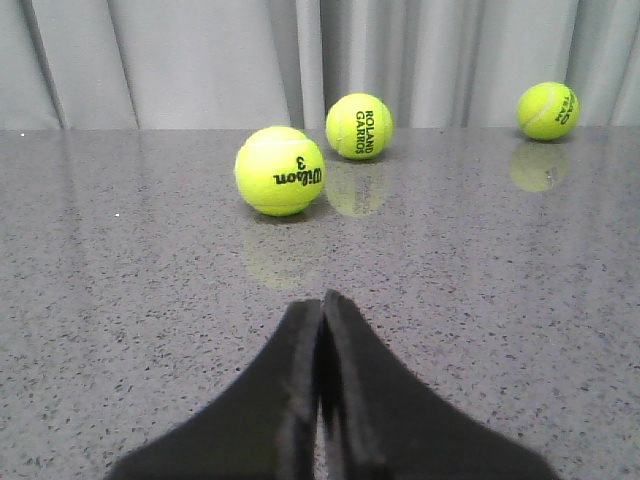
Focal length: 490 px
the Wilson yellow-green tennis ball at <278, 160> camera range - 0.346 metres
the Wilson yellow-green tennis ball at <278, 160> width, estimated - 0.066 metres
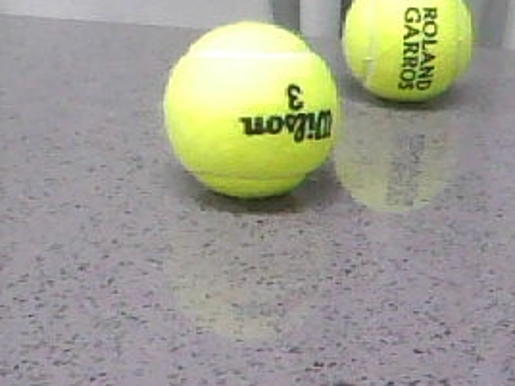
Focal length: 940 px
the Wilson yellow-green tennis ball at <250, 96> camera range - 0.342 metres
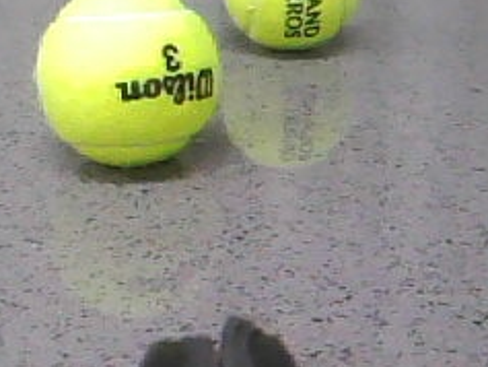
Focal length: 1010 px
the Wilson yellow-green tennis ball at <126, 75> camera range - 0.346 metres
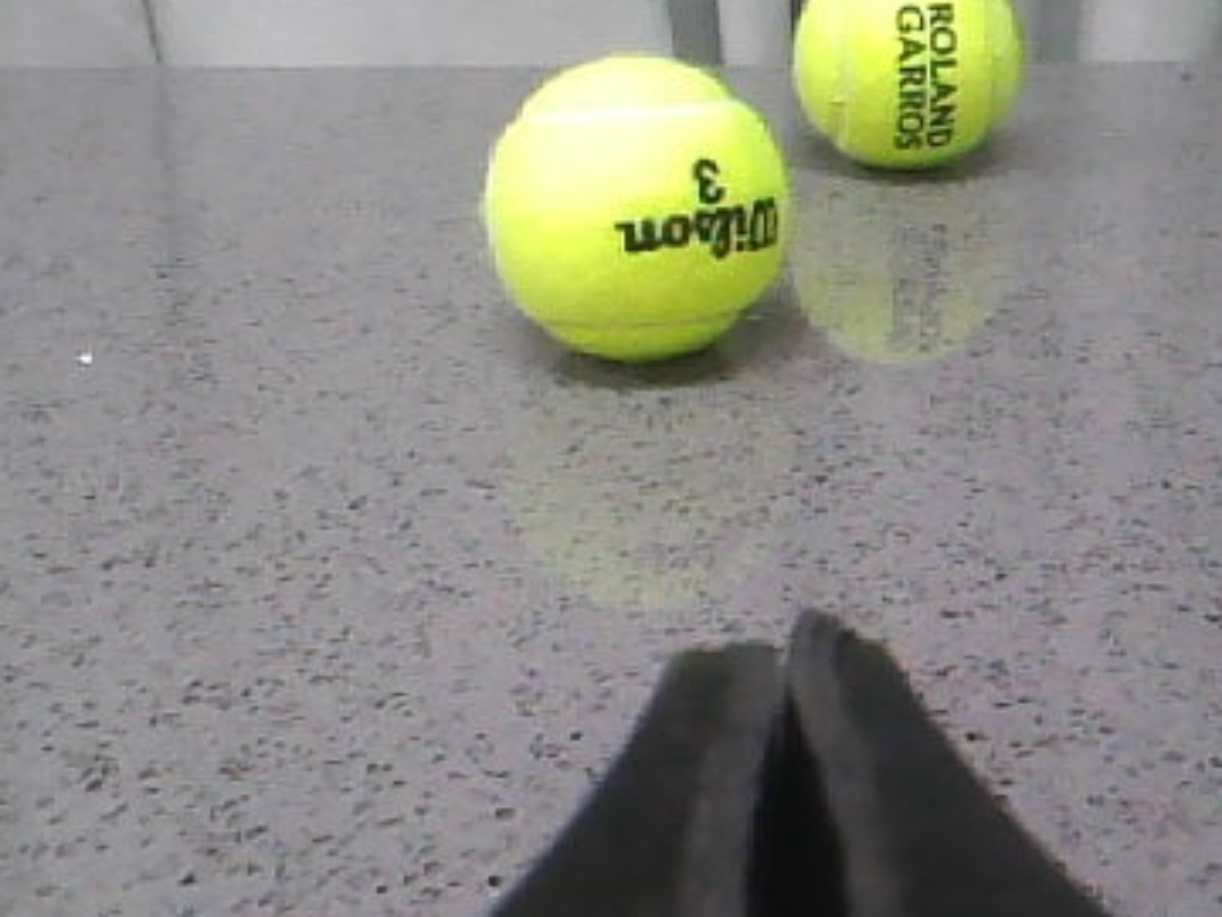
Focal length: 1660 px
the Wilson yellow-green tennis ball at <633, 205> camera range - 0.346 metres
